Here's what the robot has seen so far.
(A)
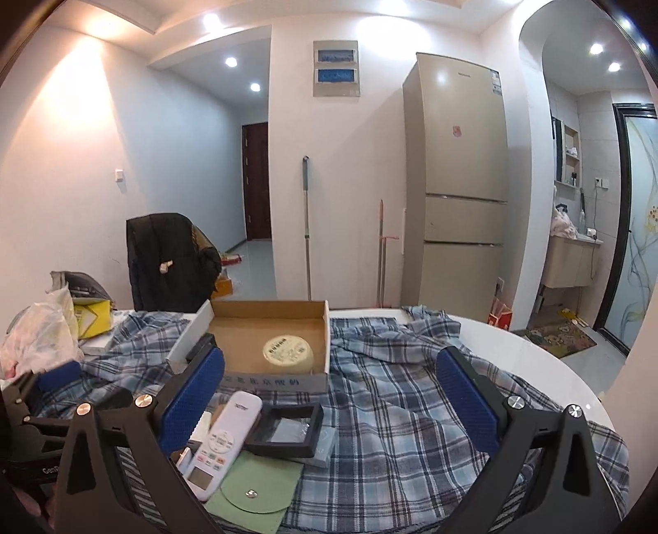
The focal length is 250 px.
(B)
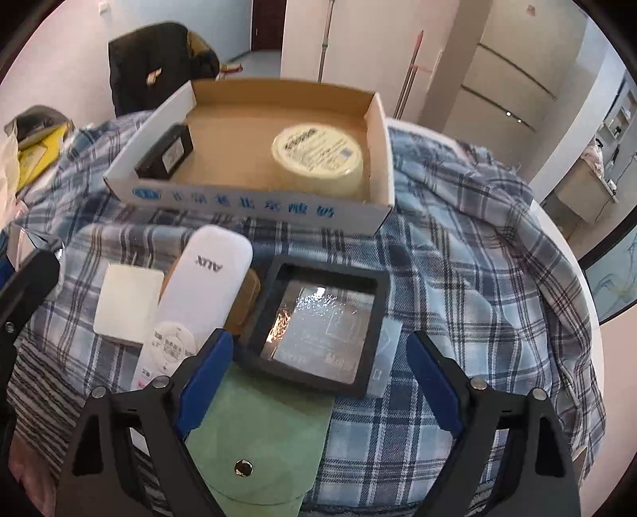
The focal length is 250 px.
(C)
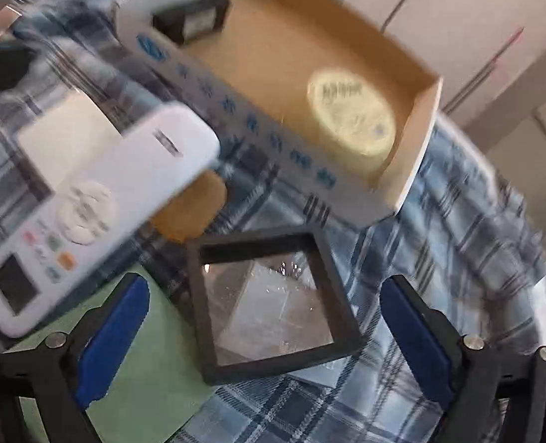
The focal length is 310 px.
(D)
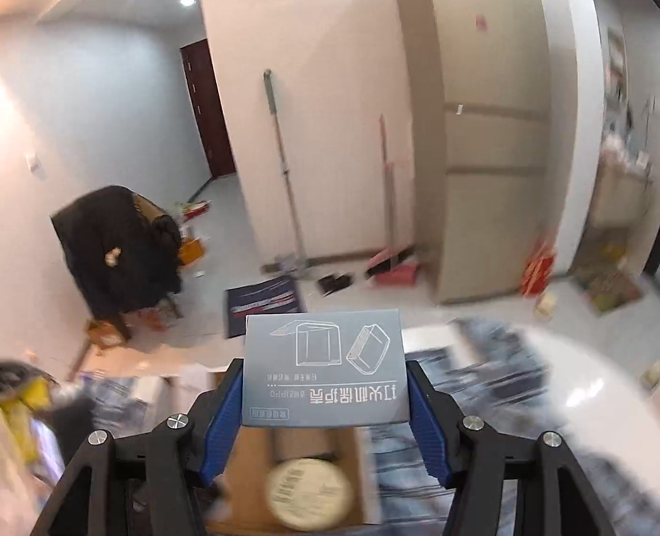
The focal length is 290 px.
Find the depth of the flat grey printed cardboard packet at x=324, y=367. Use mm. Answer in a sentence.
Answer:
From the look of it, the flat grey printed cardboard packet at x=324, y=367 is 104 millimeters from the camera.
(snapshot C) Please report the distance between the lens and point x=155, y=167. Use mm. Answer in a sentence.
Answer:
The estimated depth of point x=155, y=167 from the camera is 131 millimeters.
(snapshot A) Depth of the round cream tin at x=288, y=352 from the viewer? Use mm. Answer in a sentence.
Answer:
The round cream tin at x=288, y=352 is at a depth of 328 millimeters.
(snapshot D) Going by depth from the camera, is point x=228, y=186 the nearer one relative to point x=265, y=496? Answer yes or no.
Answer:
no
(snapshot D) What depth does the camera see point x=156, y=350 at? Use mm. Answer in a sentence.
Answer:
The z-distance from the camera to point x=156, y=350 is 1385 millimeters.
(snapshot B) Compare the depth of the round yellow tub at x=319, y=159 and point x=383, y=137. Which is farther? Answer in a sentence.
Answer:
Comparing point x=383, y=137 and the round yellow tub at x=319, y=159, the more distant object is point x=383, y=137.
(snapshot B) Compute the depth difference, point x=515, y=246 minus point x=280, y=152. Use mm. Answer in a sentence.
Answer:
Measured from the camera, point x=515, y=246 sits behind point x=280, y=152 by 50 millimeters.
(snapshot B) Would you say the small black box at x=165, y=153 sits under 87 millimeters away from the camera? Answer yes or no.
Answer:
no
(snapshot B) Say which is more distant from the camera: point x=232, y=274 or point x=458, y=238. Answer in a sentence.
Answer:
For point x=232, y=274 versus point x=458, y=238, the deeper object is point x=458, y=238.
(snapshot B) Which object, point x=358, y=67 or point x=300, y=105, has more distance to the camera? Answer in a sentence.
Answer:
Comparing point x=358, y=67 with point x=300, y=105, the object at greater depth is point x=358, y=67.
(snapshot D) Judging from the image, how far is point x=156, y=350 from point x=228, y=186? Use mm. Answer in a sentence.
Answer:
A straight line from point x=156, y=350 to point x=228, y=186 would be 2689 millimeters long.
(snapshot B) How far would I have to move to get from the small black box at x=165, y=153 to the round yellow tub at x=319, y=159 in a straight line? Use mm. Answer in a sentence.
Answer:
The segment joining the small black box at x=165, y=153 and the round yellow tub at x=319, y=159 has a length of 141 millimeters.
